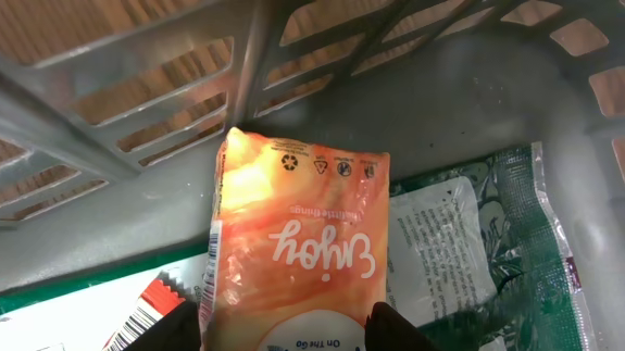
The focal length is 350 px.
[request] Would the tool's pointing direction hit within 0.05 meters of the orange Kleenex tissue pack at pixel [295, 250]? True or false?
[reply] true
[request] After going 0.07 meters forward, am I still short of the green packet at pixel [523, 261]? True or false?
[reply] false
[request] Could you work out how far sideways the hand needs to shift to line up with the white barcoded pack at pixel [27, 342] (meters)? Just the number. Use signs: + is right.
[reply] -0.074
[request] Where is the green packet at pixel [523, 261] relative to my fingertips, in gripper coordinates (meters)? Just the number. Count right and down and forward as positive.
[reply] [0.107, 0.020, 0.054]
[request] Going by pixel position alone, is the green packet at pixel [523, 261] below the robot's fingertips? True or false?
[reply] false
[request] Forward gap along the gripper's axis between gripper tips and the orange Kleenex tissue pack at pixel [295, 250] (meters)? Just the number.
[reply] 0.005
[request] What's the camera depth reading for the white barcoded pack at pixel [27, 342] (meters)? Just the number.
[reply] 0.104
